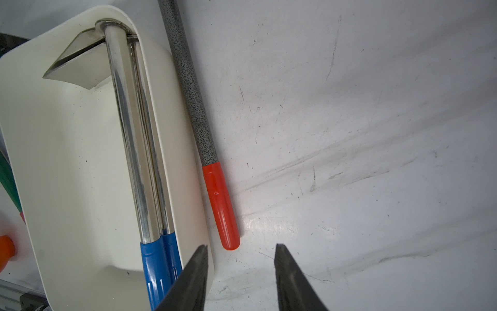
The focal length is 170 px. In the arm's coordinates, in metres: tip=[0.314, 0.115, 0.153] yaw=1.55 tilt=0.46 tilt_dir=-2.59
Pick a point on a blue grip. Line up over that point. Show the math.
Blue grip: pixel (154, 257)
Spot straight below the gripper: (270, 188)
Error right in the picture ≈ -0.129 m
Error up in the picture ≈ -0.073 m
Picture right, in the arm's axes = (cos(yaw), sin(yaw)) = (cos(1.55), sin(1.55)) = (0.021, 1.000)
Picture up, in the arm's axes = (-sin(yaw), cos(yaw)) = (-1.000, 0.021)
Move = error right × picture right + error up × picture up = -0.129 × (0.021, 1.000) + (-0.073) × (-1.000, 0.021) = (0.070, -0.131) m
New position = tip + move = (0.314, 0.115) + (0.070, -0.131) = (0.384, -0.016) m
Distance to move = √(0.070² + (-0.131)²) = 0.149 m
Lined up to begin with (within 0.02 m)? 0.149 ≥ 0.02, so no
